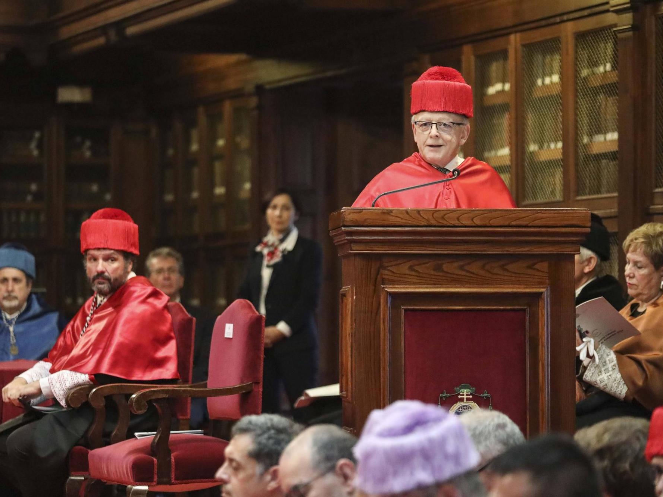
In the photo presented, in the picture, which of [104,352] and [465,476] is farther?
[104,352]

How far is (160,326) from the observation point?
34.4ft

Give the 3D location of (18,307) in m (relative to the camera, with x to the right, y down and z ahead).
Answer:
(-1.73, 0.32, 13.59)

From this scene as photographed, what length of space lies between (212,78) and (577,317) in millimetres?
11005

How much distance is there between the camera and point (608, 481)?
526 cm

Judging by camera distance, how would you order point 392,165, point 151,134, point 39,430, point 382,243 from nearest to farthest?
1. point 382,243
2. point 392,165
3. point 39,430
4. point 151,134

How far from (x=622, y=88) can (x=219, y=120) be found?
732 cm

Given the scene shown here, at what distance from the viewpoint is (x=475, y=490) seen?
446cm

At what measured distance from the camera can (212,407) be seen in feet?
32.3

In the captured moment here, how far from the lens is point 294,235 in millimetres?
15188

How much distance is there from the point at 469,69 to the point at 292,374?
2121 millimetres

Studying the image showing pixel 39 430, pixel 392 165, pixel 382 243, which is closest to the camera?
pixel 382 243

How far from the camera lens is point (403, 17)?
618 inches

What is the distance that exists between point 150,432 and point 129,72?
10940 millimetres

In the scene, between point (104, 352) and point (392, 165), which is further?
point (104, 352)

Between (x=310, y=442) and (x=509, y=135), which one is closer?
(x=310, y=442)

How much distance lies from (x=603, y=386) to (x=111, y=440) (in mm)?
2002

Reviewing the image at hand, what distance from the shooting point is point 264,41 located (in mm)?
17360

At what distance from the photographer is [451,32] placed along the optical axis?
49.1 ft

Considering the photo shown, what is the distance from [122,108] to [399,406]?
16.4 meters

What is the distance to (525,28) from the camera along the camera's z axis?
14076 millimetres

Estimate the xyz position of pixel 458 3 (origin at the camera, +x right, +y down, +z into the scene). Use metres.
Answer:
(0.76, -1.48, 14.83)

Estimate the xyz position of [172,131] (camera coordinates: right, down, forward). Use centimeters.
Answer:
(-133, -99, 2069)
